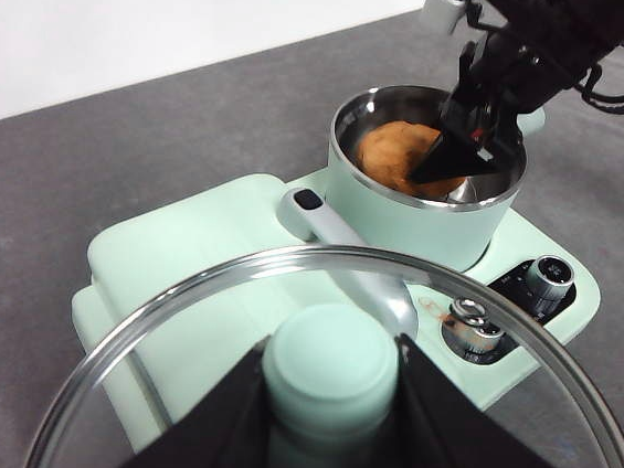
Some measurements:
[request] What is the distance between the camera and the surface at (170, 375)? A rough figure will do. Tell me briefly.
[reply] Estimated at 309 mm.
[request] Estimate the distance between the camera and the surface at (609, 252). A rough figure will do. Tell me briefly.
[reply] Around 523 mm.
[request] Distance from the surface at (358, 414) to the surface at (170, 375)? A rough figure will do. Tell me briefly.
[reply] 236 mm or so.
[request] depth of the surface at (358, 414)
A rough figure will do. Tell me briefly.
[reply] Close to 99 mm.
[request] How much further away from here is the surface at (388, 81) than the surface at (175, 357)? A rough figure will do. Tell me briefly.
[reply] Something like 406 mm.
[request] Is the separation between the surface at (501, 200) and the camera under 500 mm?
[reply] yes
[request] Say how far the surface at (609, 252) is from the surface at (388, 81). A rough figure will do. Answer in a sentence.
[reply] They're about 374 mm apart.
